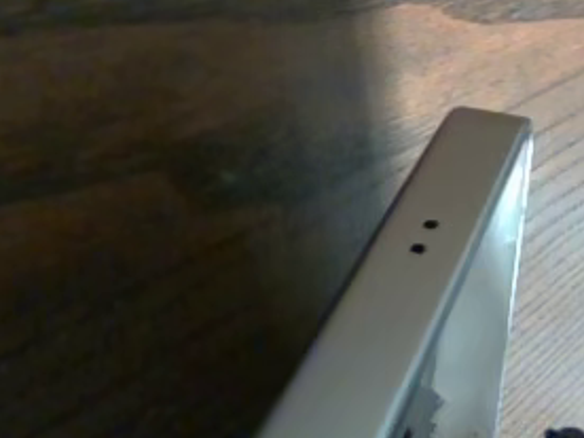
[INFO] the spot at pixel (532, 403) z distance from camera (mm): 156
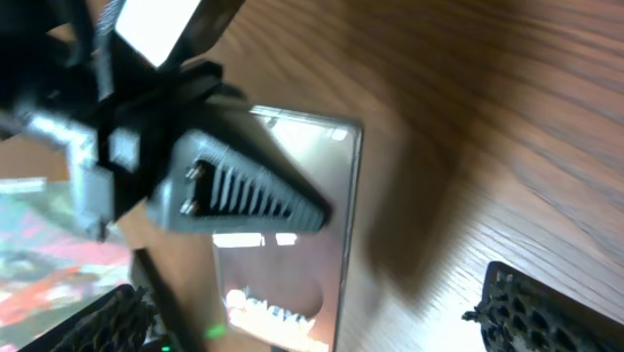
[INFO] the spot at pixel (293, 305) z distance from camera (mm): 208
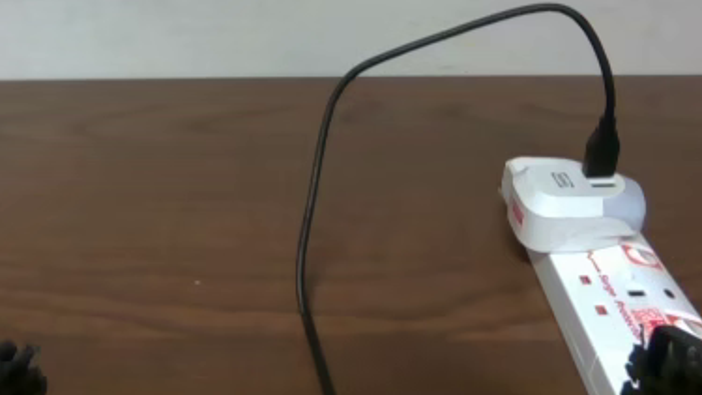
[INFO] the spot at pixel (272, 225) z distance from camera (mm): 411
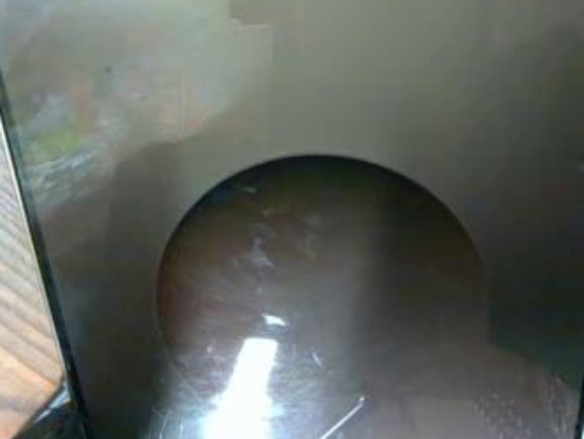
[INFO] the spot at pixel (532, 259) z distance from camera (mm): 78
